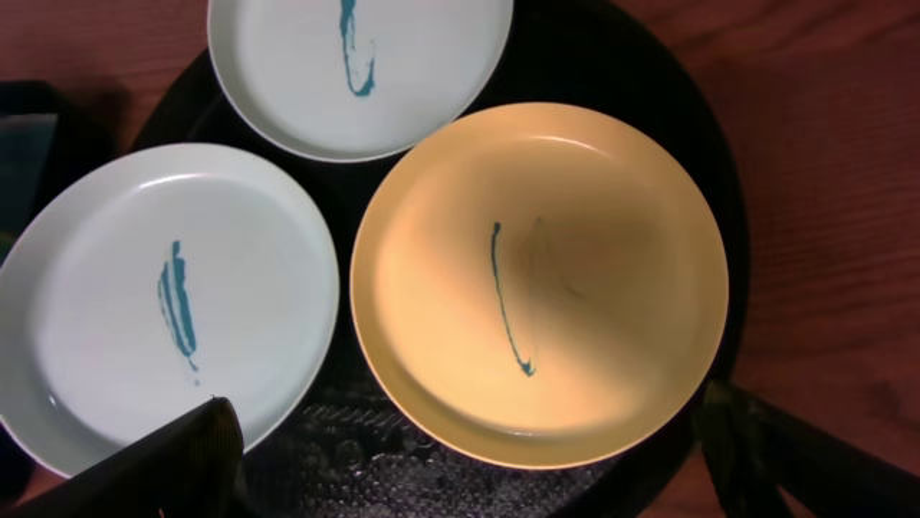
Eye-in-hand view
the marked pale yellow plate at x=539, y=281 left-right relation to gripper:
Right
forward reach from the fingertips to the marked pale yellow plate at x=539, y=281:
146 mm
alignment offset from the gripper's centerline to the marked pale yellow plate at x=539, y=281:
43 mm to the right, 42 mm down
